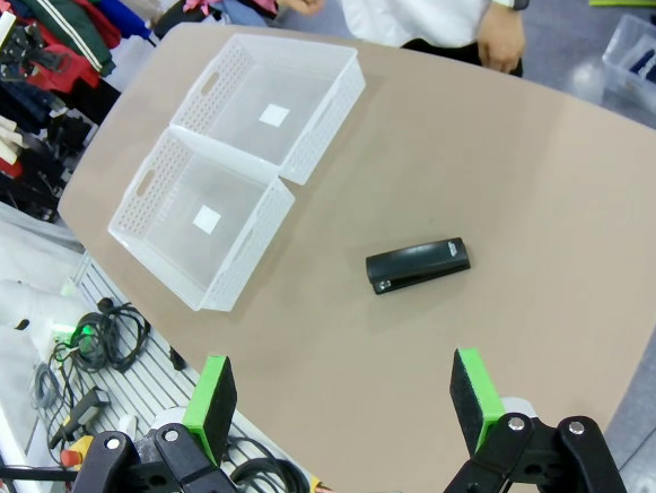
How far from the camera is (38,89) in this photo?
4.536ft

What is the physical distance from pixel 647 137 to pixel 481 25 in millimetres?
332

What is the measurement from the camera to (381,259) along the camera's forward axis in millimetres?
458

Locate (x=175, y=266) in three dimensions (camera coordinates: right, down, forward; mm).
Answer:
(-253, 33, 650)

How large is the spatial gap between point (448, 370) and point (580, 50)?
169.8 centimetres

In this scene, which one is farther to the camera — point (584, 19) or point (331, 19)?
point (331, 19)

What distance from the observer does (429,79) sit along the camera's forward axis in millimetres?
567

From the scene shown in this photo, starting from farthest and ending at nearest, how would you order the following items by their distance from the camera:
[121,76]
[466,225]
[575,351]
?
[121,76] > [466,225] > [575,351]

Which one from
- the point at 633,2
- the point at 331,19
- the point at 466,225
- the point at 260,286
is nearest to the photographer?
the point at 466,225

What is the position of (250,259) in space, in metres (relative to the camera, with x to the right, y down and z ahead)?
(-0.108, 0.018, 0.563)

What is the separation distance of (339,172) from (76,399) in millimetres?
848

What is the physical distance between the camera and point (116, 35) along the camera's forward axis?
5.286 feet

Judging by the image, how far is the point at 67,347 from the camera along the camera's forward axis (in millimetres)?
839

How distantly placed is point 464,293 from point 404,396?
0.450 ft

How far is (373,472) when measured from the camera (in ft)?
1.404

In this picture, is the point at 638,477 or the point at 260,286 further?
the point at 638,477

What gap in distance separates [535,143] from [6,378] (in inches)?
99.85

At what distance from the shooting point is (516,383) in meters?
0.398

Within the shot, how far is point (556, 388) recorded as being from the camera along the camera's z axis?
14.88 inches

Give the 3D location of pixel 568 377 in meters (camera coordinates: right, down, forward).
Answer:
(0.260, 0.142, 0.376)

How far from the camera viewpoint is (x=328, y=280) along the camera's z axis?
0.532 m

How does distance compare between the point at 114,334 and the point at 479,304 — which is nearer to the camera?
the point at 479,304

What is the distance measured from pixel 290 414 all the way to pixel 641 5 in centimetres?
226.0
